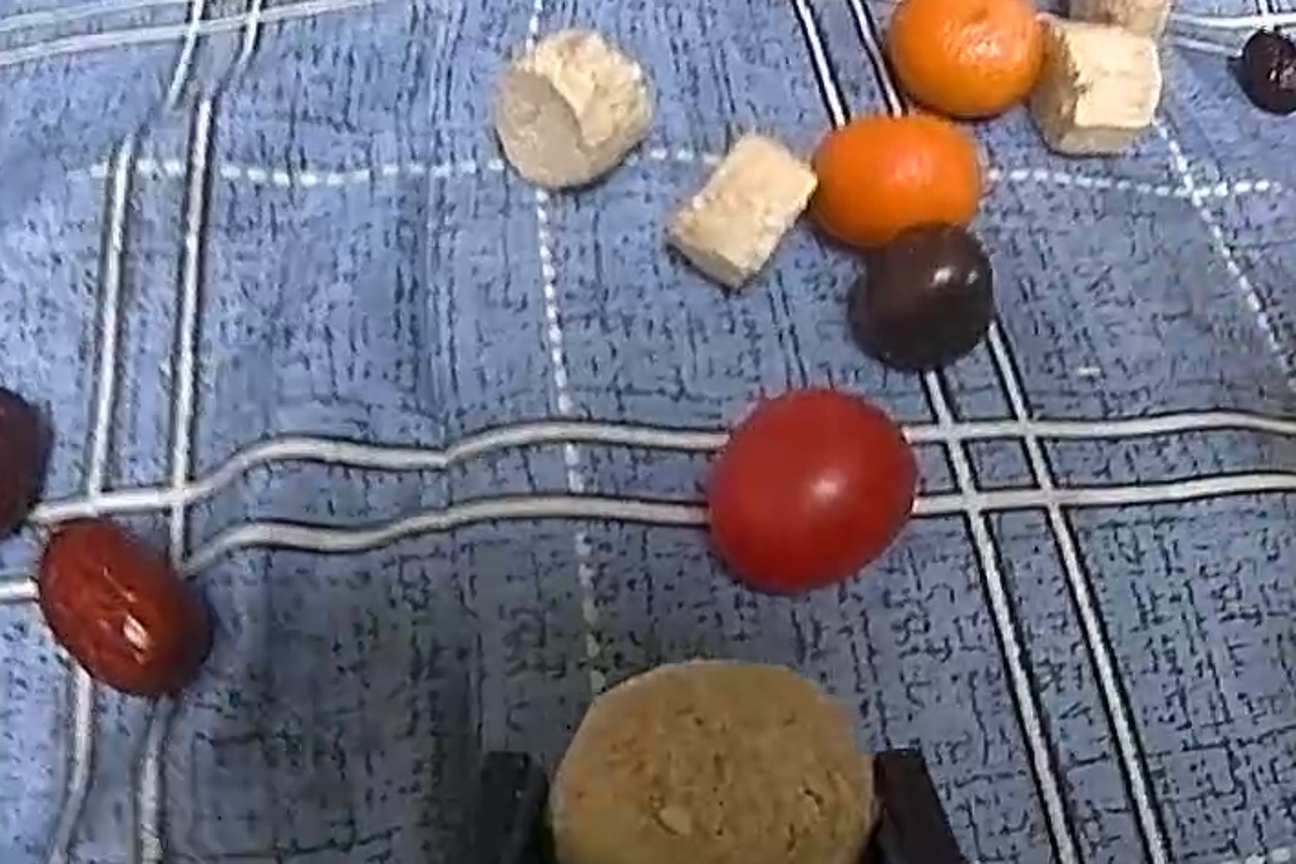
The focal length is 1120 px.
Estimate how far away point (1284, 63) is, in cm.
27.0
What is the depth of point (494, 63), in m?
0.23
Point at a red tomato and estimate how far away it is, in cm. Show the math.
Location: (817, 468)
Endpoints: (730, 568), (883, 414)
Apparent size = sqrt((883 - 730)^2 + (568 - 414)^2) = 217 px
Actual size: about 3.3 cm
Depth = focal length * actual size / apparent size = 1120 * 3.3 / 217 = 17.0 cm
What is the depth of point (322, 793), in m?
0.15
